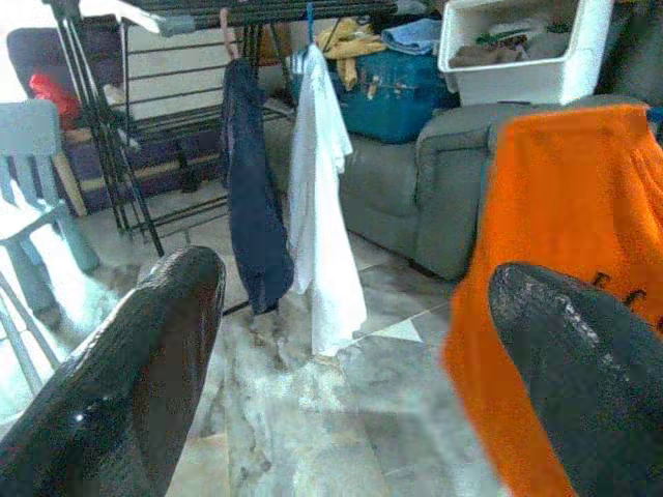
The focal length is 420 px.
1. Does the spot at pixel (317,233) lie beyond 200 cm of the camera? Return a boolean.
false
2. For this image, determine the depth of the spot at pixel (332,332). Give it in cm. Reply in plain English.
90 cm.
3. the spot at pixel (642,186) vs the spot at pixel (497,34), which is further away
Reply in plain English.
The spot at pixel (497,34) is deeper.
